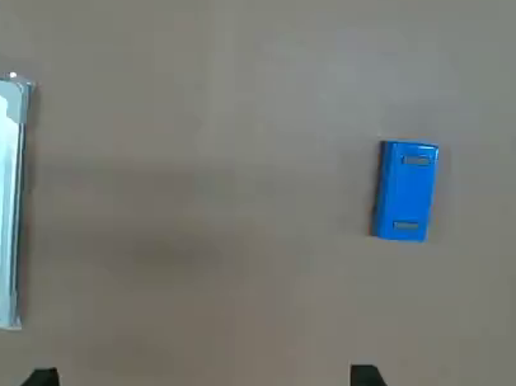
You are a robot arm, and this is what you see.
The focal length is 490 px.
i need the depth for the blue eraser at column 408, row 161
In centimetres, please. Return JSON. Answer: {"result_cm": 52.9}
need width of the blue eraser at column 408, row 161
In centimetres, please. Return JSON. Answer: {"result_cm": 5.7}
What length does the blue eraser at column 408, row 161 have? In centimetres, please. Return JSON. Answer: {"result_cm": 10.6}
